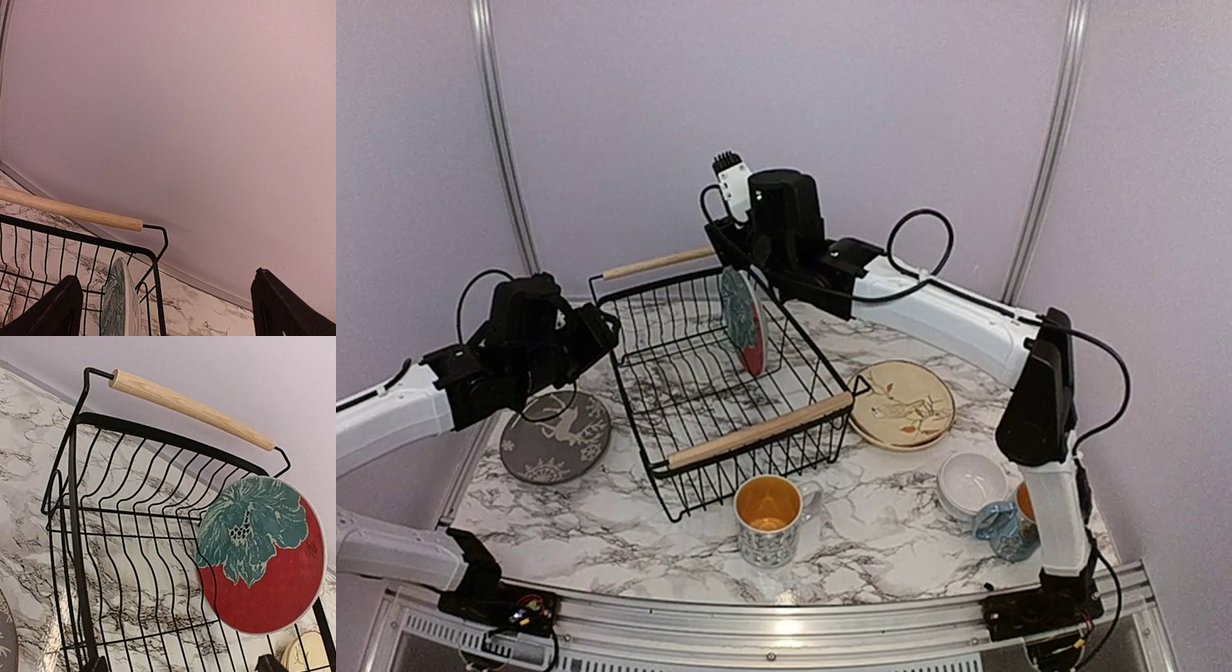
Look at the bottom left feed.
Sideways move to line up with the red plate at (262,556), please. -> Right 10.9 centimetres
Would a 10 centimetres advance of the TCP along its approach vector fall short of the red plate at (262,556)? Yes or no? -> Yes
